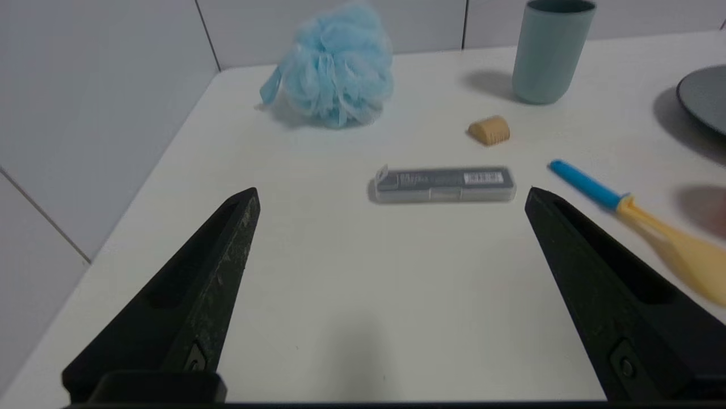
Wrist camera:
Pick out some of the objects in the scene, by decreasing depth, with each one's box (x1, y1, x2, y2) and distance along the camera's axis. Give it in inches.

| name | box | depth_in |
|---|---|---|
| small wooden block | [468, 115, 510, 146] | 15.1 |
| green cup | [512, 0, 596, 104] | 14.9 |
| gray plastic case | [374, 166, 516, 203] | 12.7 |
| blue and yellow spatula | [550, 160, 726, 306] | 10.1 |

